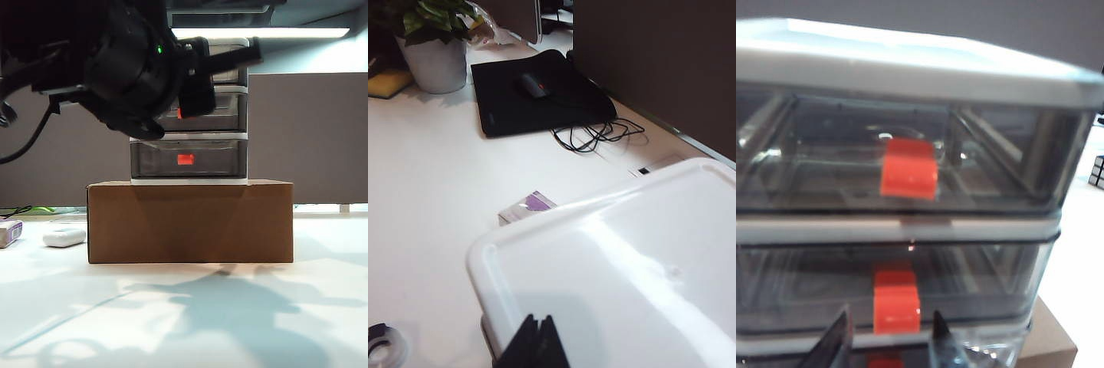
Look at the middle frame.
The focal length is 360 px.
The approach-axis offset between the TCP and the tape at (378, 351) is 18cm.
The tool-frame vertical offset from the gripper line to the tape at (378, 351) comes out to 27cm down.
To grasp the tape at (378, 351), the jaws have to slide left.
